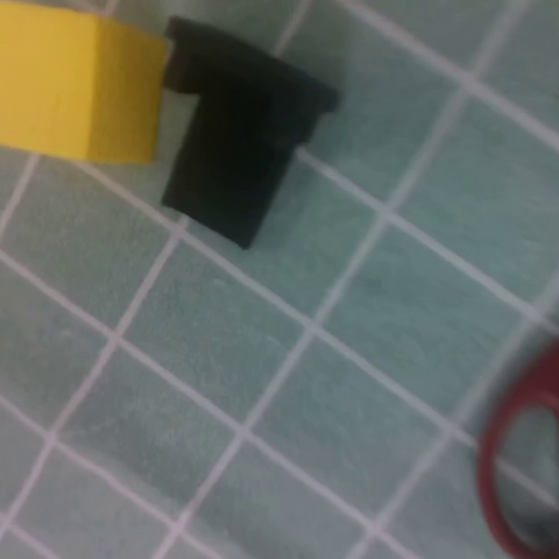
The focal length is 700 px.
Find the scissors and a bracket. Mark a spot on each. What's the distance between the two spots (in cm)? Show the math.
Scissors: pixel (528, 448), depth: about 19.9 cm
Bracket: pixel (238, 139), depth: about 18.5 cm
Gap across the image: about 11.6 cm
Depth gap = 19.9 - 18.5 = 1.4 cm
Total distance = sqrt(gap across the image^2 + depth gap^2) = sqrt(11.6^2 + 1.4^2) = 11.7 cm
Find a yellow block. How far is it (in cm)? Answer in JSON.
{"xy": [69, 93], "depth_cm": 16.2}
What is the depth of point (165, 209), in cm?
20.7
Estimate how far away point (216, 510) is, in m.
0.220
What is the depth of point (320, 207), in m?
0.198
